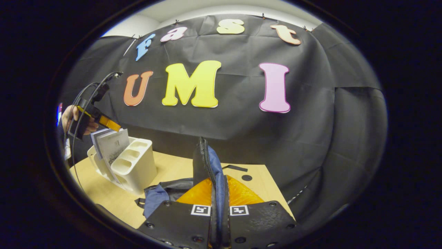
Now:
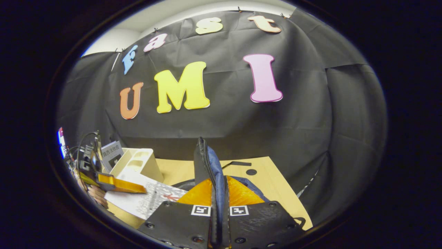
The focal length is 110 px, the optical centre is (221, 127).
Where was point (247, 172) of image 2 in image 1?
[242, 177]
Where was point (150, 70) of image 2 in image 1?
[162, 61]
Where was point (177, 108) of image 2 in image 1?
[183, 103]
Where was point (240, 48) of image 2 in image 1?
[257, 54]
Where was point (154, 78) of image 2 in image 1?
[166, 69]
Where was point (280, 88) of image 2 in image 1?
[289, 101]
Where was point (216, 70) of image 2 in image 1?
[230, 72]
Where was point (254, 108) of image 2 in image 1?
[260, 116]
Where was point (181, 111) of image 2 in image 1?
[187, 107]
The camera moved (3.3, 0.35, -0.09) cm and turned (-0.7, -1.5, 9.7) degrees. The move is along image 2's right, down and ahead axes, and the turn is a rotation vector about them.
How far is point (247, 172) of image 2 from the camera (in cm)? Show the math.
Same point in image 1: (242, 177)
Lens distortion: too large to triangulate
Depth ≈ 51.6 cm
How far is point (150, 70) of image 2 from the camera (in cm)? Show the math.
Same point in image 1: (162, 61)
Lens distortion: too large to triangulate
Depth ≈ 56.8 cm
